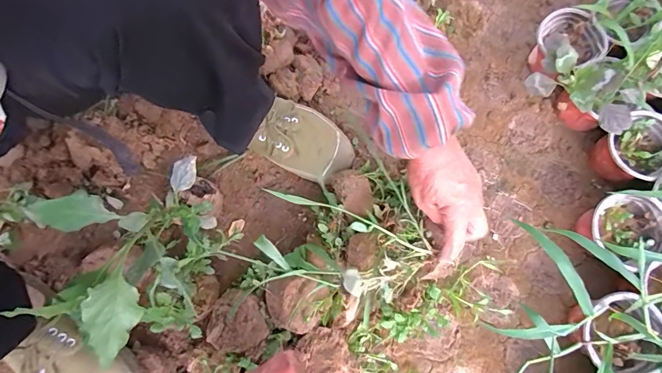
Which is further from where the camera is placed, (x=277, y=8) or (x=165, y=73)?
(x=277, y=8)

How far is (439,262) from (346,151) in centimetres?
20.6

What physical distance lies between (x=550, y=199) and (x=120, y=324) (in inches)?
21.48

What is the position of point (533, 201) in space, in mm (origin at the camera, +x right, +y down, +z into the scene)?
(299, 22, 531)

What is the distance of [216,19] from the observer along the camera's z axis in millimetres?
201

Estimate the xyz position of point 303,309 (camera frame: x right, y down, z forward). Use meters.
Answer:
(-0.031, 0.145, 0.439)

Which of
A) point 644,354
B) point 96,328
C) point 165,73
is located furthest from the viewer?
point 644,354

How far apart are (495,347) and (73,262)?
570 millimetres

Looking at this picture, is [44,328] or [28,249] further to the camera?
[28,249]

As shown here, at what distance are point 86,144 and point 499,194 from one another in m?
0.591

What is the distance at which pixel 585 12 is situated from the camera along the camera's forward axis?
51.1 cm

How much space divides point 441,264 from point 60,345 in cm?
43.0

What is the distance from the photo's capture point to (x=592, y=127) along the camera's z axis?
0.526m

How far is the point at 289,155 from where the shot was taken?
1.672 ft

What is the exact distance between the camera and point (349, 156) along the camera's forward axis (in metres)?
0.529

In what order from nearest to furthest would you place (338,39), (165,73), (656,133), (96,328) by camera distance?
(165,73) < (96,328) < (338,39) < (656,133)

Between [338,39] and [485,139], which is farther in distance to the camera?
[485,139]

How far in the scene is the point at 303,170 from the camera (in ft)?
1.715

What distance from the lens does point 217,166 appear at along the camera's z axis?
56.6cm

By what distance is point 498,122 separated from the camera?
0.561 meters

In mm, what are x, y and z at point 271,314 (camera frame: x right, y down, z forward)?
(-71, 154, 450)

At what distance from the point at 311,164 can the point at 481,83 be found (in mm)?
299

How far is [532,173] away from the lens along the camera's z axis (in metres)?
0.541
